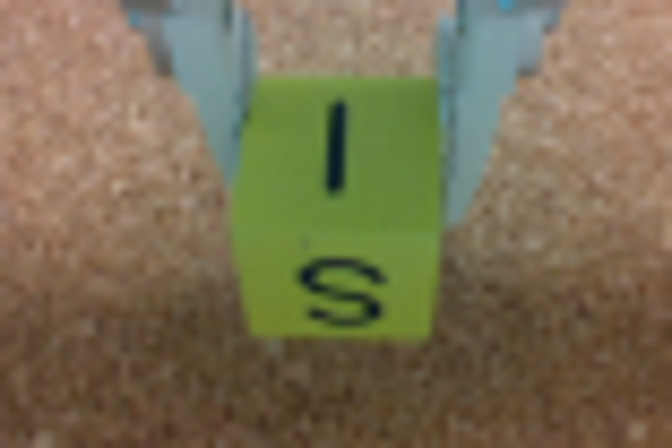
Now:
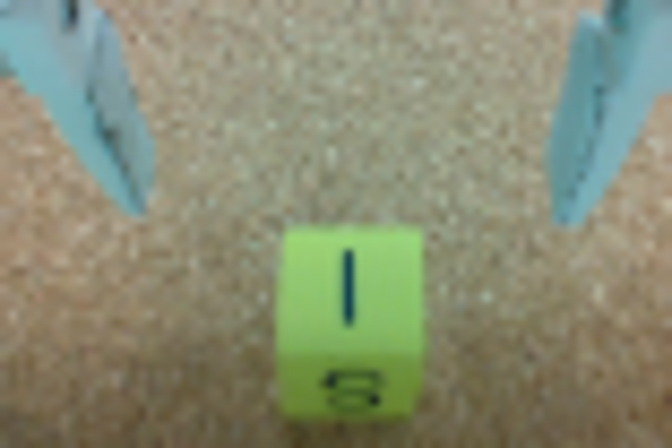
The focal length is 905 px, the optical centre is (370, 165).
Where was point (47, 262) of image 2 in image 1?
[19, 198]
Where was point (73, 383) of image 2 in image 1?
[35, 331]
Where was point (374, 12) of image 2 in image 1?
out of view
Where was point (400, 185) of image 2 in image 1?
hidden
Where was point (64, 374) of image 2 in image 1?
[26, 321]
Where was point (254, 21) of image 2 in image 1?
out of view
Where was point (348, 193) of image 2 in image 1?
hidden
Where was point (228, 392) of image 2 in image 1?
[215, 344]
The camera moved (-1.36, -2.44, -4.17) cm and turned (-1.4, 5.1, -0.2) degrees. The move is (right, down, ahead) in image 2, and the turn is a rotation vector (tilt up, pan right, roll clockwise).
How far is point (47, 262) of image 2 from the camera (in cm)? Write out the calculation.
Same point in image 1: (19, 198)
Lens distortion: small
Without the rotation = (19, 198) rotated by (1.4, -5.1, 0.2) degrees = (-77, 175)
Disparity in x = -77 − 47 = -124 px
Pixels from centre = -77 − 370 = -447 px
Depth = (focal length × move right − pixels from centre × move ahead) ÷ disparity = (905 × (-1.36) − (-447) × (-4.17)) ÷ (-124) = (-1230.8 − 1863.99) ÷ (-124) = -3094.79 ÷ (-124) = 25.0 cm
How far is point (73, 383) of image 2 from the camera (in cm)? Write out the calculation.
Same point in image 1: (35, 331)
Lens distortion: small
Without the rotation = (35, 331) rotated by (1.4, -5.1, 0.2) degrees = (-59, 313)
Disparity in x = -59 − 73 = -132 px
Pixels from centre = -59 − 370 = -429 px
Depth = (focal length × move right − pixels from centre × move ahead) ÷ disparity = (905 × (-1.36) − (-429) × (-4.17)) ÷ (-132) = (-1230.8 − 1788.93) ÷ (-132) = -3019.73 ÷ (-132) = 22.9 cm
